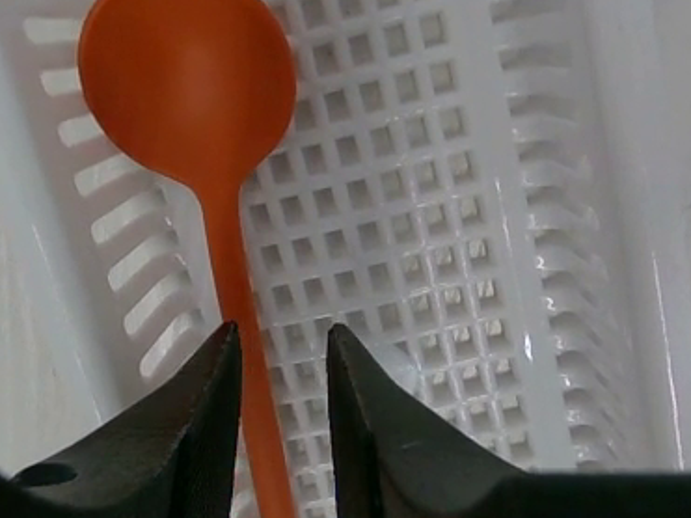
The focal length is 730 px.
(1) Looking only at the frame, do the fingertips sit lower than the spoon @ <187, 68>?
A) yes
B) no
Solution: A
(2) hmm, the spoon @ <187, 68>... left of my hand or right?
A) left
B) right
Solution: A
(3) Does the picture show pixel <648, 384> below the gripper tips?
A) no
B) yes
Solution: B
